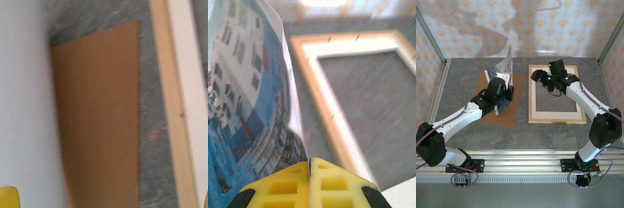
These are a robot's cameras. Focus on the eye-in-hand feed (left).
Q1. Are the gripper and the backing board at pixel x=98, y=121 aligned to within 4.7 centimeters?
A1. no

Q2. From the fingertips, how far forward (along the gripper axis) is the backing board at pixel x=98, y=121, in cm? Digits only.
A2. 24.6

